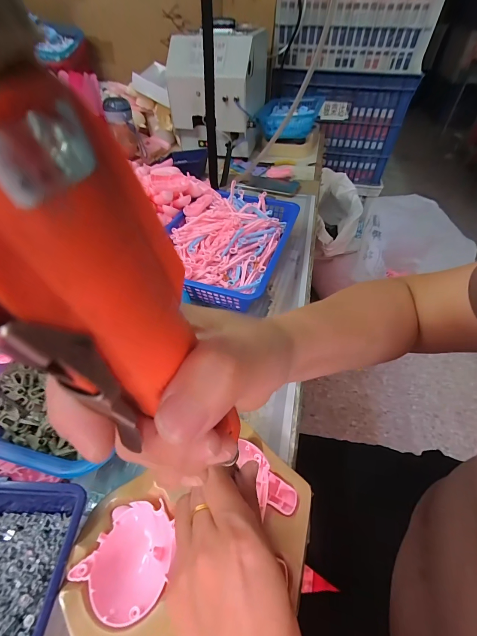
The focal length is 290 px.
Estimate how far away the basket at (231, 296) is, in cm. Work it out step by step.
Edge pixels: (166, 229), (292, 229)
Real size: about 22.4 cm
Apparent size = 292 - 166 = 126 px
Depth = focal length * real size / apparent size = 290 * 22.4 / 126 = 51.6 cm
